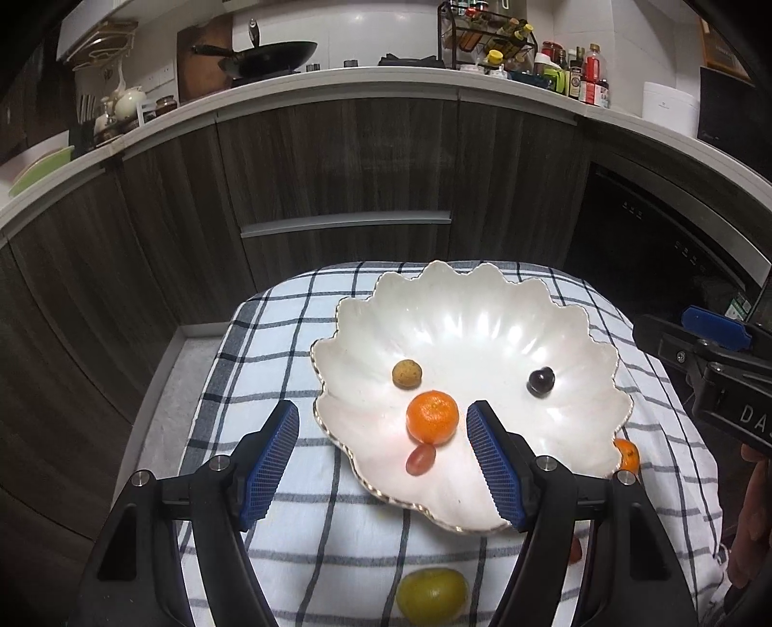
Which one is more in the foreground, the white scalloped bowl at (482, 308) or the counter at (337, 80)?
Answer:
the white scalloped bowl
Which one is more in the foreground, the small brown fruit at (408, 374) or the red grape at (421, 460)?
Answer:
the red grape
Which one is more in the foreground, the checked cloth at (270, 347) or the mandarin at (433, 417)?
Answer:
the mandarin
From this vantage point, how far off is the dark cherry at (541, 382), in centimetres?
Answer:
25.7 cm
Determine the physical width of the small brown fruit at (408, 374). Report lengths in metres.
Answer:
0.028 m
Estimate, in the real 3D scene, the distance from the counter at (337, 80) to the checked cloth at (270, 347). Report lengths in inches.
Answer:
22.8 in
